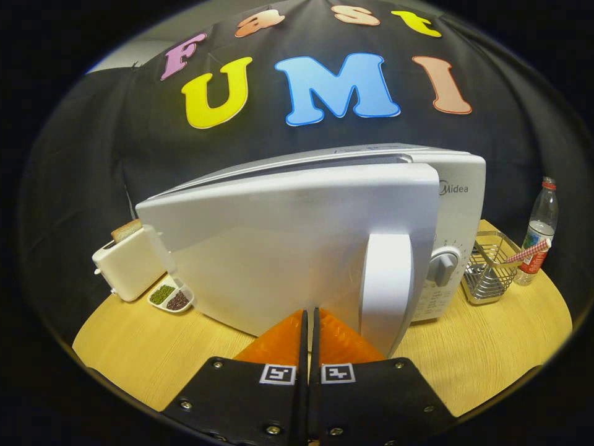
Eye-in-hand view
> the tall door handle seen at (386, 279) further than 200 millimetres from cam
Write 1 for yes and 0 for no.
0
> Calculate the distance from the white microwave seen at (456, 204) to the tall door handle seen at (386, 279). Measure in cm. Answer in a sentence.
The white microwave seen at (456, 204) and the tall door handle seen at (386, 279) sit about 10.1 centimetres from each other.
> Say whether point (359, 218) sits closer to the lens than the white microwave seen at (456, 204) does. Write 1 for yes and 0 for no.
1
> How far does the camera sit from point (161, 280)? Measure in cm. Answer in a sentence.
Looking through the camera, point (161, 280) is about 45.6 centimetres away.
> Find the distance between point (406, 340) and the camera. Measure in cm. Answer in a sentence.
Point (406, 340) lies at roughly 18.9 centimetres from the camera.
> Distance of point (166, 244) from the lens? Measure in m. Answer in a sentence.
In camera coordinates, point (166, 244) has a depth of 0.206 metres.
